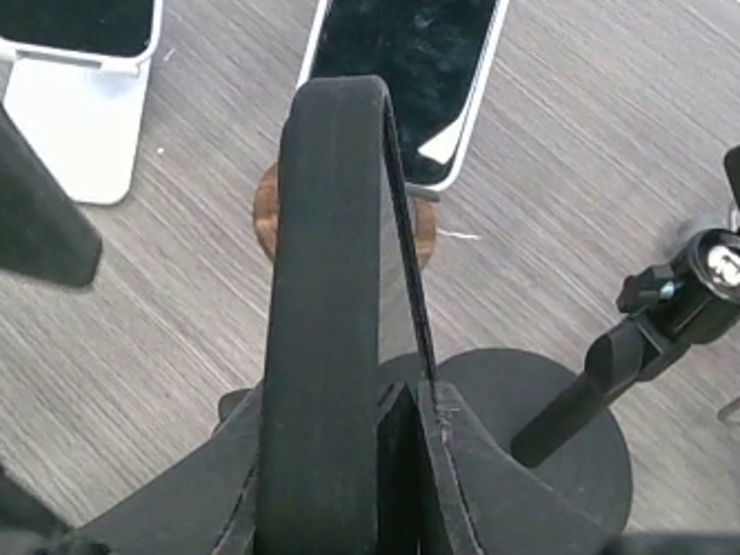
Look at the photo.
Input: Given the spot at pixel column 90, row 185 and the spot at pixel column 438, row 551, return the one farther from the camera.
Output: The spot at pixel column 90, row 185
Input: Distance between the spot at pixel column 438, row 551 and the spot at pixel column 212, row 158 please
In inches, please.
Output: About 14.9 in
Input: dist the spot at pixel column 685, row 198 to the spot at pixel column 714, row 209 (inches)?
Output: About 0.7 in
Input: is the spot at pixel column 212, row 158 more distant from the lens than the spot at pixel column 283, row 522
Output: Yes
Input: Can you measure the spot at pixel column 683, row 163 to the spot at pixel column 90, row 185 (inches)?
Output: About 13.4 in
